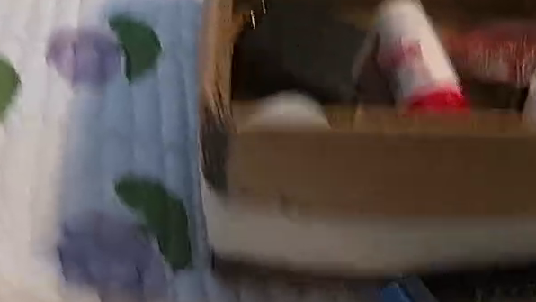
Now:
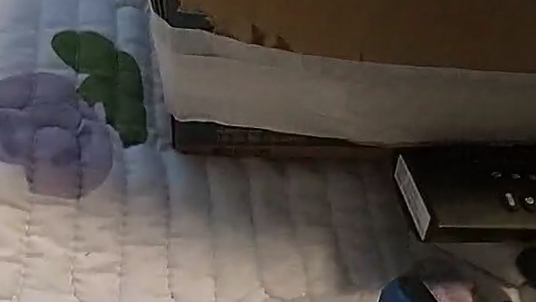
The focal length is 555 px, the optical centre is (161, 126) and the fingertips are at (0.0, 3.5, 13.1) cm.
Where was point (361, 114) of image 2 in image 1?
[367, 253]
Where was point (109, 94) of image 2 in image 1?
[161, 229]
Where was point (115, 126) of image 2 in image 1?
[167, 256]
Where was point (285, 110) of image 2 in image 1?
[305, 252]
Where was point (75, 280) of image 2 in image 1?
out of view
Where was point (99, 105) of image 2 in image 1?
[154, 238]
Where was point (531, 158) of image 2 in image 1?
[512, 275]
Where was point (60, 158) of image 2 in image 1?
[126, 284]
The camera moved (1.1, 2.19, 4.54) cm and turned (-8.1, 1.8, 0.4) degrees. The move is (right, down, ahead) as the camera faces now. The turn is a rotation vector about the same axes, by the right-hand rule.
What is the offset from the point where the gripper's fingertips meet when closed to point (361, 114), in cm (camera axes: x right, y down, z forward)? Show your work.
Match in image 1: (367, 253)
Lens distortion: too large to triangulate
Depth ~ 14.6 cm
Right of the camera ~ 5.5 cm
Down from the camera ~ -0.3 cm
Offset = (right, down, depth) - fingertips = (5.5, -0.3, 14.6) - (0.0, 3.5, 13.1) = (5.5, -3.8, 1.5) cm
Would closing now pinch that exact spot? no
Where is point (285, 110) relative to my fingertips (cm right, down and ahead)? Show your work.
Match in image 1: (305, 252)
Lens distortion: too large to triangulate
Depth ~ 15.0 cm
Right of the camera = (x - centre x) * depth / focal length = (285 - 161) * 15.0 / 555 = 3.4 cm
Down from the camera = (y - centre y) * depth / focal length = (110 - 126) * 15.0 / 555 = -0.4 cm
Offset = (right, down, depth) - fingertips = (3.4, -0.4, 15.0) - (0.0, 3.5, 13.1) = (3.4, -3.9, 1.9) cm
Would closing now pinch that exact spot? no
